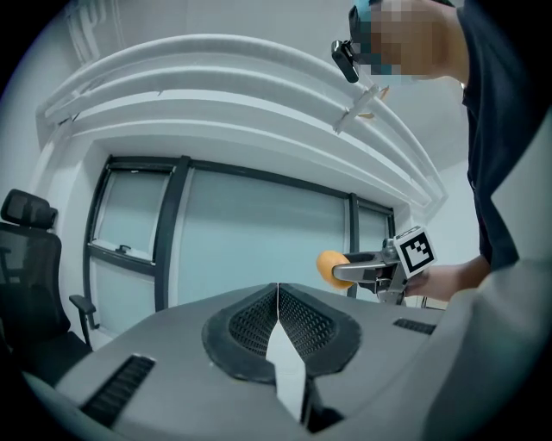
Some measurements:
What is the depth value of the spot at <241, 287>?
94.8 centimeters
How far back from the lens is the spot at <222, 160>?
98.0 centimeters
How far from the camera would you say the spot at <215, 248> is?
94.9 centimeters
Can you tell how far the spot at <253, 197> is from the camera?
110.6 centimeters
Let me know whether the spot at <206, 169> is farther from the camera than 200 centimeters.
nope
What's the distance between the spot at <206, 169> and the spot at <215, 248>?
67.7 centimeters
